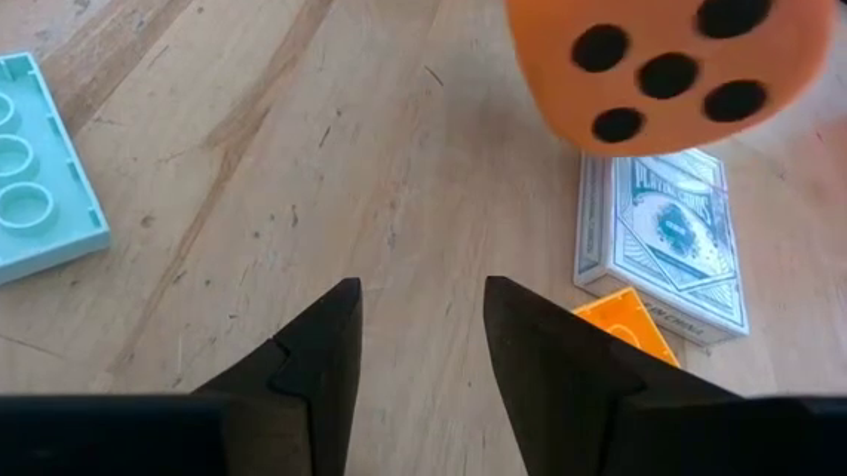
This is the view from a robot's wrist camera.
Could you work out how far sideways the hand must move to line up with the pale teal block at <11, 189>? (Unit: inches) 4 in left
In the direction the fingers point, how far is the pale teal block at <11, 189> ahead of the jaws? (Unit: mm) 19 mm
